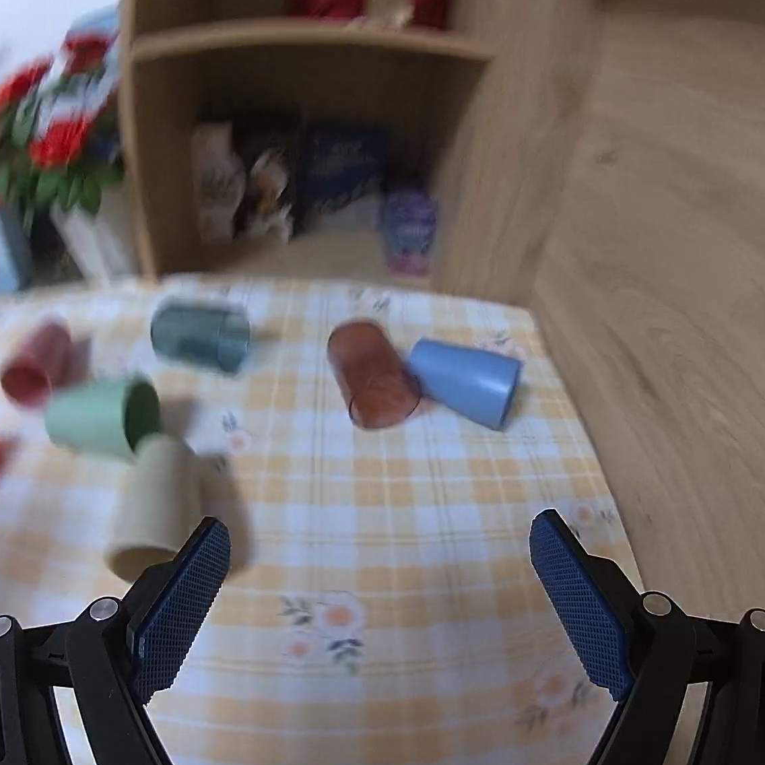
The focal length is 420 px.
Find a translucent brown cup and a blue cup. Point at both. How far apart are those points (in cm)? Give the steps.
Translucent brown cup: pixel (381, 395), depth ≈ 37.5 cm
Blue cup: pixel (475, 383), depth ≈ 37.1 cm
Difference across the image ≈ 8.6 cm
Depth difference = 37.5 - 37.1 = 0.4 cm
Total distance = √(difference across the image² + depth difference²) = √(8.6² + 0.4²) = 8.6 cm
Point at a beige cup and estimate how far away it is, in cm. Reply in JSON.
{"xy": [160, 511], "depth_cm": 24.3}
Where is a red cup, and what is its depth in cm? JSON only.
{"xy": [48, 362], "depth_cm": 33.6}
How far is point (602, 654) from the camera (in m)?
0.07
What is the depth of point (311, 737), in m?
0.21
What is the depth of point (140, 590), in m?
0.07
